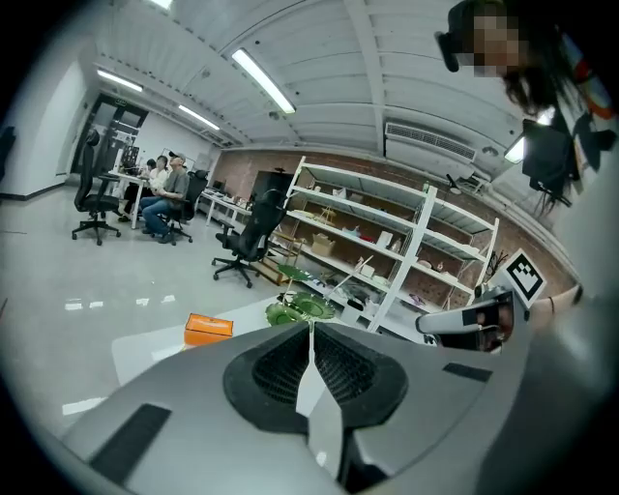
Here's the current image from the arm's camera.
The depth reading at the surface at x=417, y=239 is 1.49 meters.
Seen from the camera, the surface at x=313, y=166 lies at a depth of 2.12 meters.
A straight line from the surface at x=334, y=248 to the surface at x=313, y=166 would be 1.43 meters long.
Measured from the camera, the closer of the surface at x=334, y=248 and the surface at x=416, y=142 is the surface at x=416, y=142.
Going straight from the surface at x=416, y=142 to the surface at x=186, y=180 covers 3.23 meters.
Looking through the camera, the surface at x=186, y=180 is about 1.55 meters away.
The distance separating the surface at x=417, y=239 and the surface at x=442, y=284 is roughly 1.11 meters.
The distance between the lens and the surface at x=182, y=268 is 1.31 meters.
